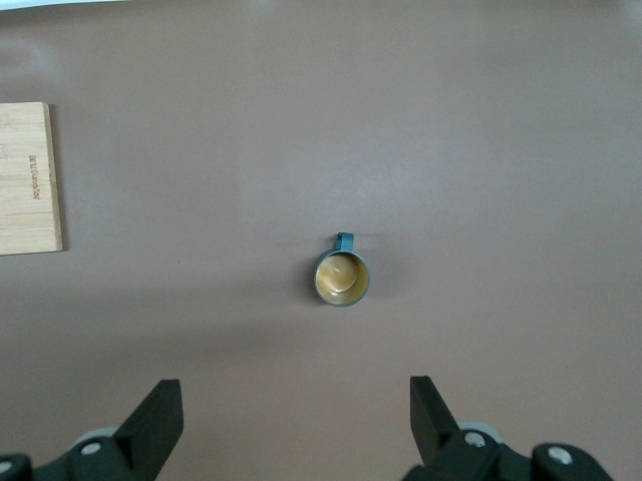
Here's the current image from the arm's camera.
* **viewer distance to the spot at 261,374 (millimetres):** 658
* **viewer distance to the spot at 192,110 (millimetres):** 632
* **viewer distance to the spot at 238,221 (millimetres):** 644
